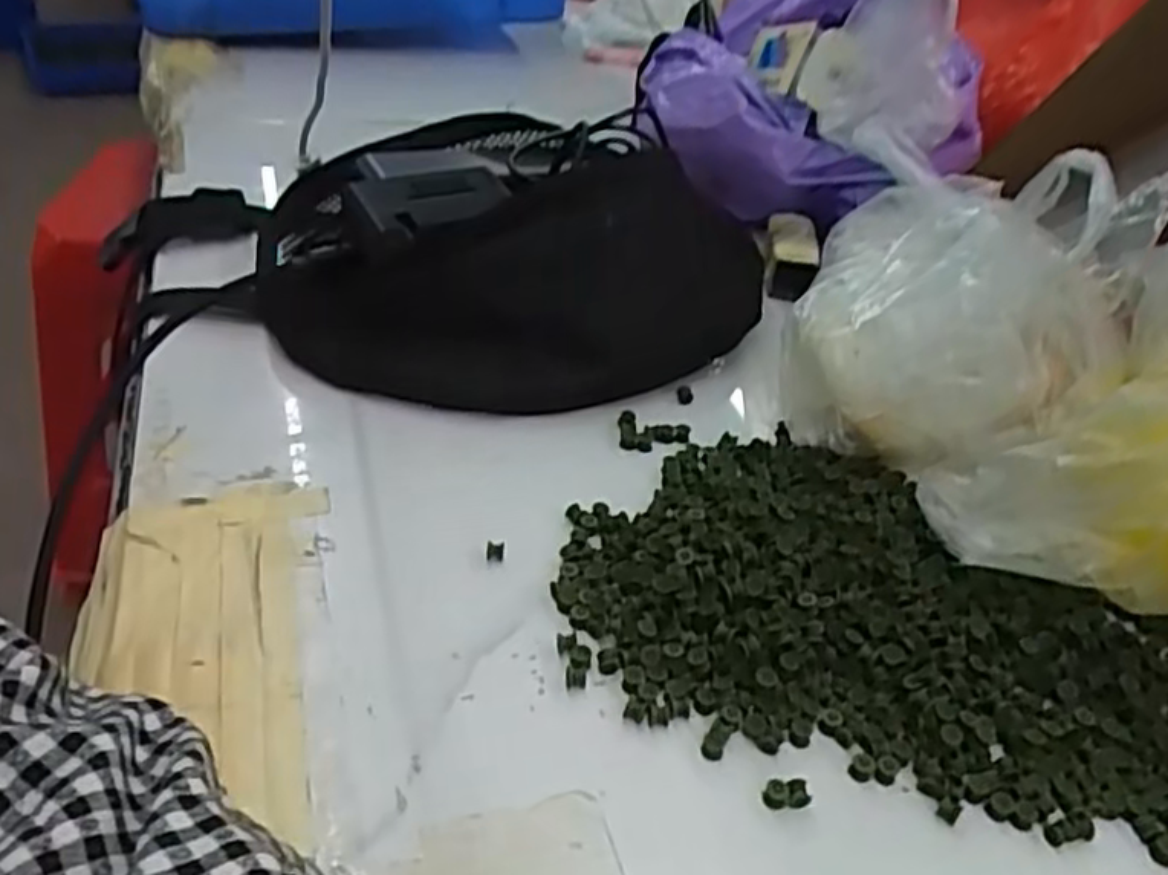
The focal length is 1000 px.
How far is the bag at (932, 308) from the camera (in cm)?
43.7
